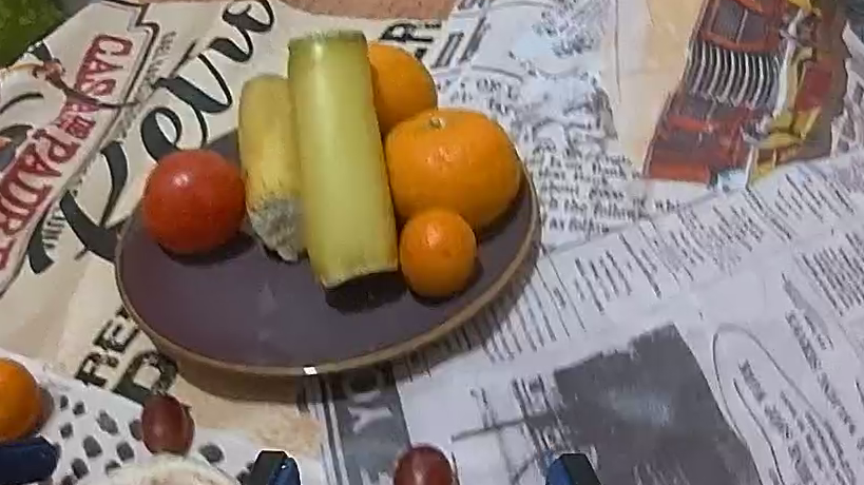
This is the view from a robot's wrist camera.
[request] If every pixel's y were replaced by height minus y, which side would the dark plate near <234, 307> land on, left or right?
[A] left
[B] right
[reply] [A]
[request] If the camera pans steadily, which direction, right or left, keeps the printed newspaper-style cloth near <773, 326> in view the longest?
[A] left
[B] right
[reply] [B]
